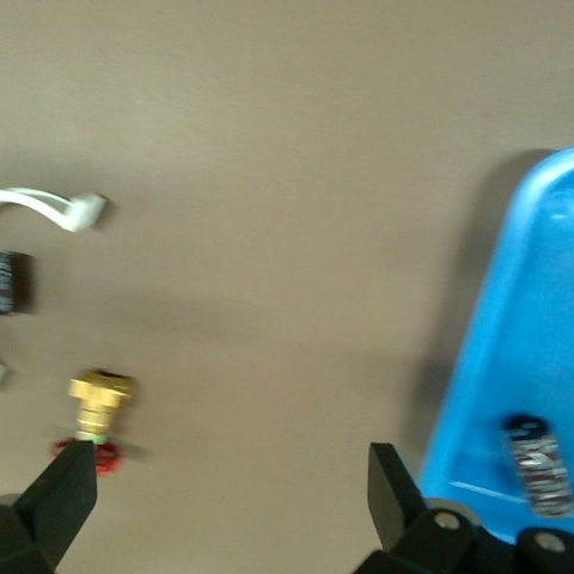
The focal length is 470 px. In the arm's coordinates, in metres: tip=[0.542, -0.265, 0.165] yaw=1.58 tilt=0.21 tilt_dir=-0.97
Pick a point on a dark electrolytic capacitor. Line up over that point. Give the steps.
Dark electrolytic capacitor: pixel (539, 465)
Where the gripper would land: (288, 330)
Gap right in the picture: about 0.164 m
Gap up in the picture: about -0.079 m
Picture right, in the arm's axes = (cos(yaw), sin(yaw)) = (cos(1.58), sin(1.58)) = (-0.009, 1.000)
Picture up, in the arm's axes = (-sin(yaw), cos(yaw)) = (-1.000, -0.009)
Move = gap right * picture right + gap up * picture up = 0.164 * (-0.009, 1.000) + (-0.079) * (-1.000, -0.009) = (0.078, 0.165) m
Goal = tip + move = (0.542, -0.265) + (0.078, 0.165) = (0.620, -0.100) m
Length of the move = sqrt(0.078^2 + 0.165^2) = 0.183 m
Lined up to begin with (within 0.02 m)? 0.183 >= 0.02, so no
